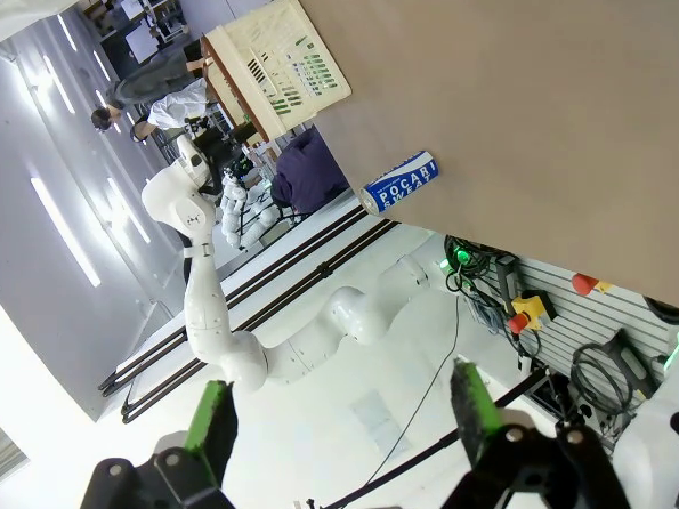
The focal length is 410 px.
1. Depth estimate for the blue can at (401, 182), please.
0.66m
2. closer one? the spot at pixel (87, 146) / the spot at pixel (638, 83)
the spot at pixel (638, 83)
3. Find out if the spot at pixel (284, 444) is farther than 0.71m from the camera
yep
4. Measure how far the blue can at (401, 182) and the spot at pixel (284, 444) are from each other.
1.12m
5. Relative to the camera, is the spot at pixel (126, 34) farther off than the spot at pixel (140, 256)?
yep
